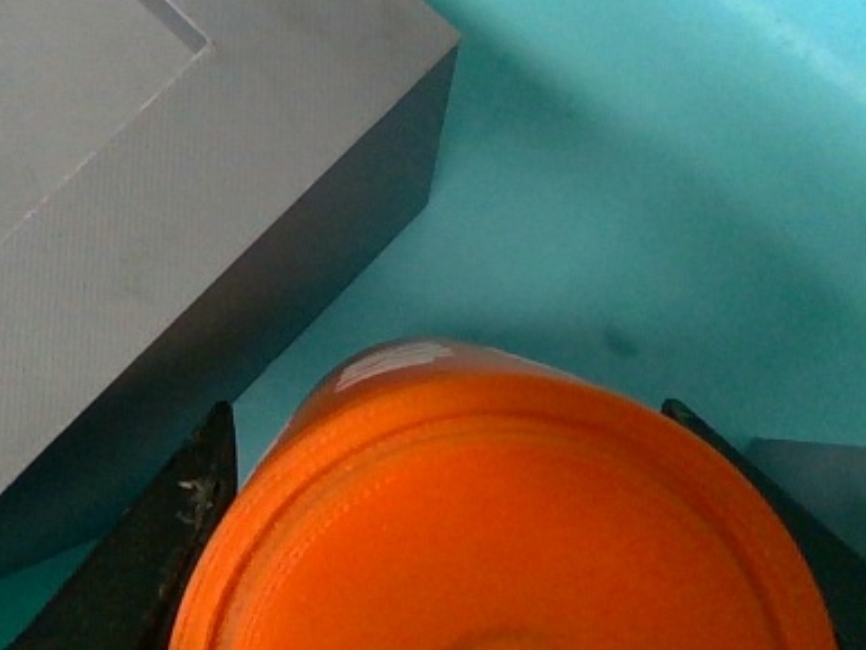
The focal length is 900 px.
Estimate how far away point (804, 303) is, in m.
0.169
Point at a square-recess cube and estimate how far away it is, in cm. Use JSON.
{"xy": [28, 108], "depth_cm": 11.2}
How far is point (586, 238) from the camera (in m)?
0.173
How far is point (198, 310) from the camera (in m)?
0.096
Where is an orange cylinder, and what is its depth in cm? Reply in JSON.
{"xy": [481, 556], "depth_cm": 6.4}
